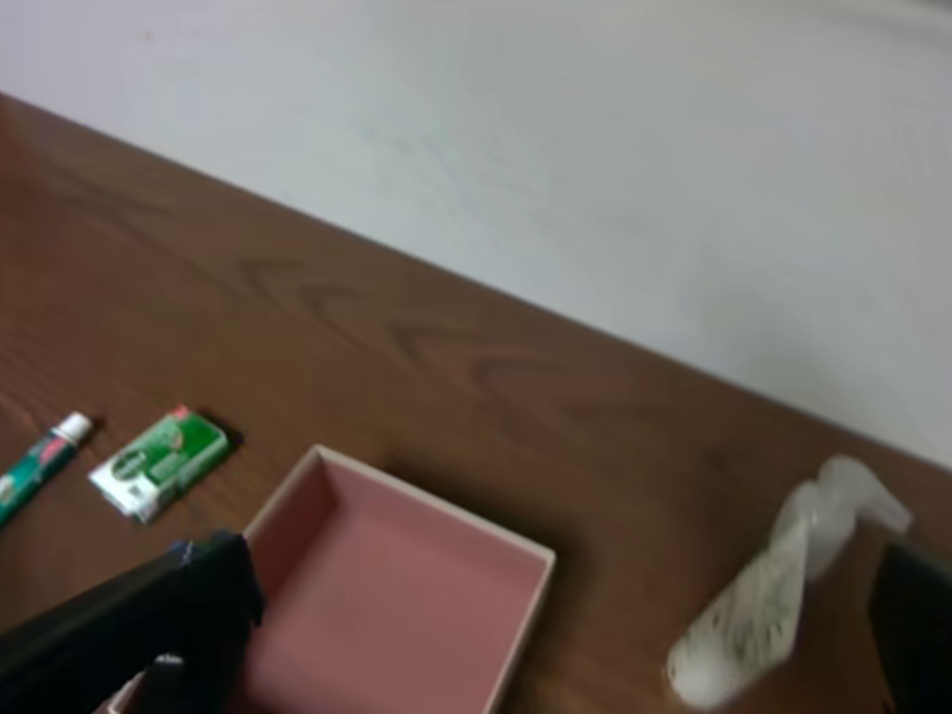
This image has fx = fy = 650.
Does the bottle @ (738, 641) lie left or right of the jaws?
Right

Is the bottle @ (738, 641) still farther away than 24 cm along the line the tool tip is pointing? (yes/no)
No

